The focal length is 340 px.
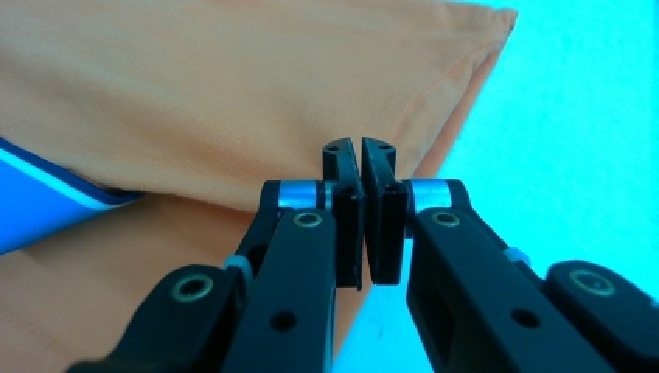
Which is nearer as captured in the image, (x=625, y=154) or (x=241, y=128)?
(x=241, y=128)

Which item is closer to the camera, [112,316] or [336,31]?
[112,316]

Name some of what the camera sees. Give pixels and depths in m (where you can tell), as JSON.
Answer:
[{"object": "collar", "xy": [39, 210]}, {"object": "shirt", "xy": [195, 100], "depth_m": 0.170}]

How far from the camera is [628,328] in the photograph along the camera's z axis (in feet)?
0.16

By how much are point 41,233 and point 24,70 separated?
0.294ft

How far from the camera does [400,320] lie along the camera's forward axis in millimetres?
141

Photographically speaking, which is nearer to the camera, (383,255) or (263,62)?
(383,255)

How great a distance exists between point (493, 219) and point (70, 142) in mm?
202

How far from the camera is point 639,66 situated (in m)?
0.25

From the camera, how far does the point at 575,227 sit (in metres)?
0.17

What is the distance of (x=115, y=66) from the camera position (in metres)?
0.18

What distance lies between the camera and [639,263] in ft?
0.54

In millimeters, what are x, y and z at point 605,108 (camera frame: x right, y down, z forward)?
(185, -52, 225)

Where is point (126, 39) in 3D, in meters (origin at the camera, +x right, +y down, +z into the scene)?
(-0.113, -0.082, 0.188)

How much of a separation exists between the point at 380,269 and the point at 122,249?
118mm

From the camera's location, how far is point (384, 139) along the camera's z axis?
17.5 cm

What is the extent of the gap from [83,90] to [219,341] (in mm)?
168

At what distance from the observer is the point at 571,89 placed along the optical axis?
0.761ft
